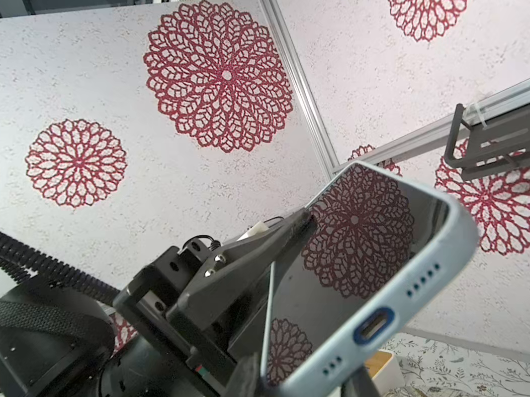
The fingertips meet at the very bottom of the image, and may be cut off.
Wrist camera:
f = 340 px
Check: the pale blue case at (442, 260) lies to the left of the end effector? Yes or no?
No.

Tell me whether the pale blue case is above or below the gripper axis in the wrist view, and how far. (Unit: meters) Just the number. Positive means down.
-0.038

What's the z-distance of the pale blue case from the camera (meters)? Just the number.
0.079

